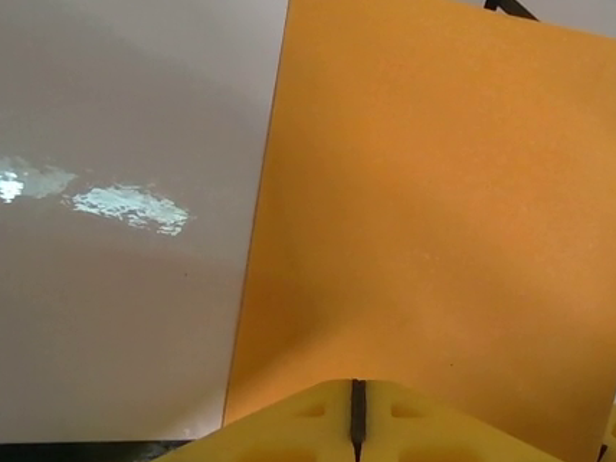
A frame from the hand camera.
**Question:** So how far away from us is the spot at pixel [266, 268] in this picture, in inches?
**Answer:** Approximately 3.9 in.

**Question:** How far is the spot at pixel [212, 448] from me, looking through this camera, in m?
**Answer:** 0.072 m.

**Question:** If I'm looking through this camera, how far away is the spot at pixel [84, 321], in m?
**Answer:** About 0.083 m from the camera.

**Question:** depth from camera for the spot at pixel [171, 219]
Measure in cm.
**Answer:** Depth: 8.7 cm.

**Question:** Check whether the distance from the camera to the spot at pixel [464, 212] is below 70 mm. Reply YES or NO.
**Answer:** NO

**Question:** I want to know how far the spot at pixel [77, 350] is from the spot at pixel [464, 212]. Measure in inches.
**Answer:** I'd say 3.0 in.

